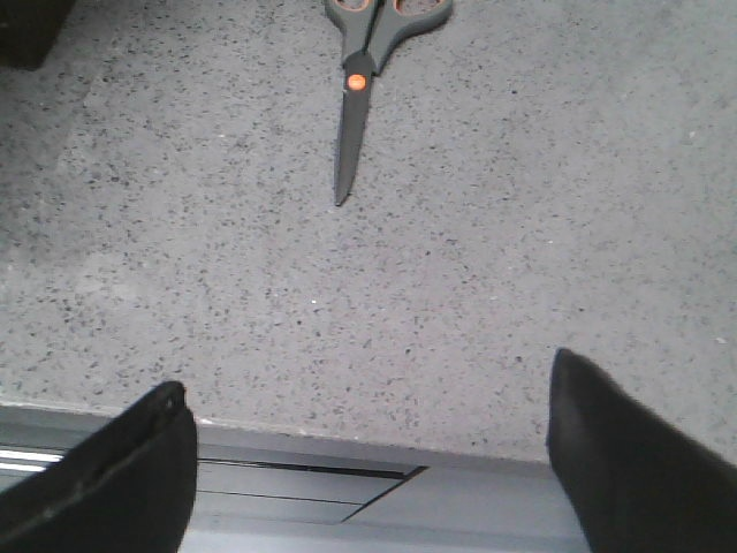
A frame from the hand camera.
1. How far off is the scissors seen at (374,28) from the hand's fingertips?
About 0.293 meters.
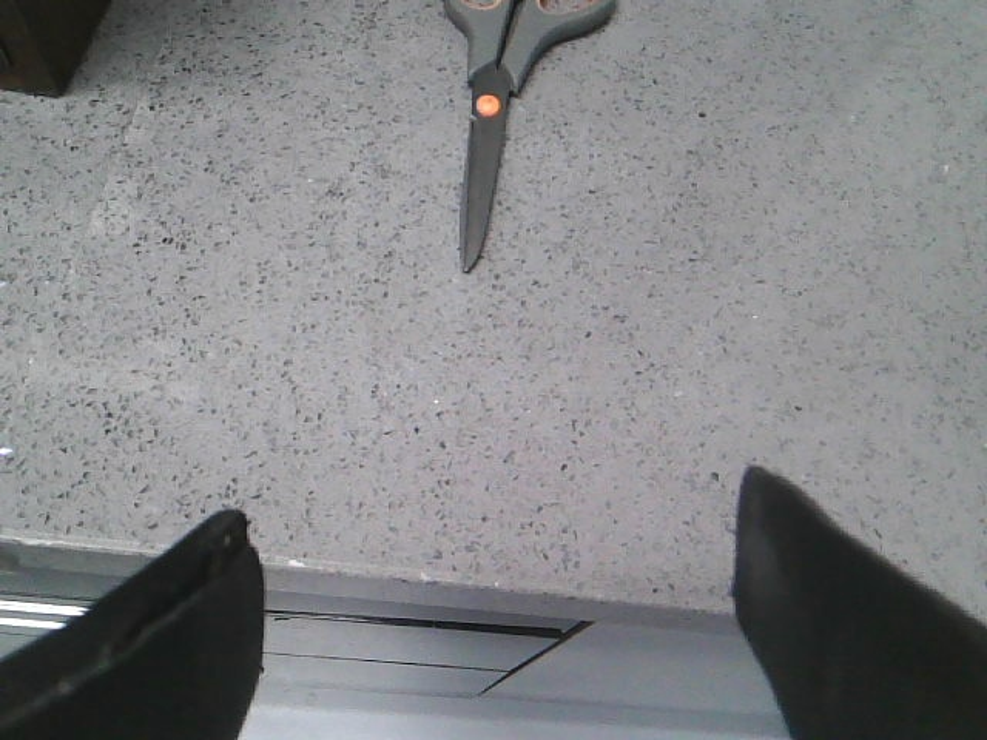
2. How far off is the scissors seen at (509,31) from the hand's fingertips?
About 0.292 meters.
